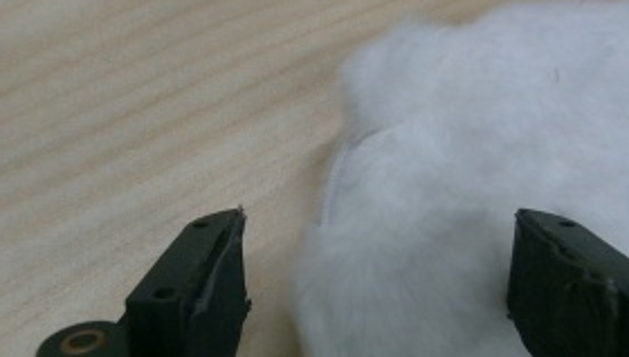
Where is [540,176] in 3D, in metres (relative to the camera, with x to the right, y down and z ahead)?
(0.051, 0.000, 0.107)

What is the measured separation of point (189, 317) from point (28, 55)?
0.309 ft

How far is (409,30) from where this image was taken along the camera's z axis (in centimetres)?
13.5

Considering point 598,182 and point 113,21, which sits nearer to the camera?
point 598,182

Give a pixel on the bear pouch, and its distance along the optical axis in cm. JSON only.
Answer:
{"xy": [538, 151], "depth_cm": 11.0}

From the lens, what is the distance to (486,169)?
0.350ft

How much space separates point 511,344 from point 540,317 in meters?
0.012

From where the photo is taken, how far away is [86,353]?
0.204ft

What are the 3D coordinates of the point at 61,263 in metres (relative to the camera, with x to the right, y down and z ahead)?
(-0.058, 0.020, 0.113)

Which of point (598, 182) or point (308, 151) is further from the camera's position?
point (308, 151)

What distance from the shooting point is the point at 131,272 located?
0.377ft

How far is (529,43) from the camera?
0.434 ft

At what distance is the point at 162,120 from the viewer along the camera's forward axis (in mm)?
127

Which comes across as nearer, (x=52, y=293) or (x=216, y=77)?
(x=52, y=293)

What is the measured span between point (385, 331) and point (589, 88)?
0.290 feet

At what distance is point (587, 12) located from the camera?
14.3 centimetres

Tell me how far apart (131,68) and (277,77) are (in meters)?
0.037

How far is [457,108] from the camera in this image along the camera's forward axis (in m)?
0.114
